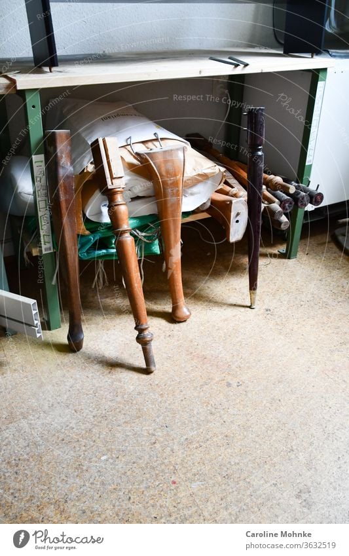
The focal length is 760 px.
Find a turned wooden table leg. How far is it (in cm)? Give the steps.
Position in the image: (124, 238)
Opposite edges: (103, 139), (152, 371)
Apparent size = √((152 − 103)² + (371 − 139)²) = 237 px
Real size ≈ 68.4 cm
Distance = focal length × real size / apparent size = 760 × 68.4 / 237 = 219.3 cm
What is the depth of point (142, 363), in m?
2.29
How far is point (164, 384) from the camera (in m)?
2.20
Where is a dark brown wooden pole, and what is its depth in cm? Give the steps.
Position in the image: (65, 224)
Opposite edges: (55, 131), (78, 350)
Apparent size = √((78 − 55)² + (350 − 131)²) = 220 px
Real size ≈ 63.0 cm
Distance = focal length × real size / apparent size = 760 × 63.0 / 220 = 217.6 cm
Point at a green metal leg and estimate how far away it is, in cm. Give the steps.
Position in the image: (42, 209)
Opposite edges: (32, 90), (52, 329)
Apparent size = √((52 − 32)² + (329 − 90)²) = 240 px
Real size ≈ 70.6 cm
Distance = focal length × real size / apparent size = 760 × 70.6 / 240 = 223.6 cm
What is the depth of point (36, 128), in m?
2.13
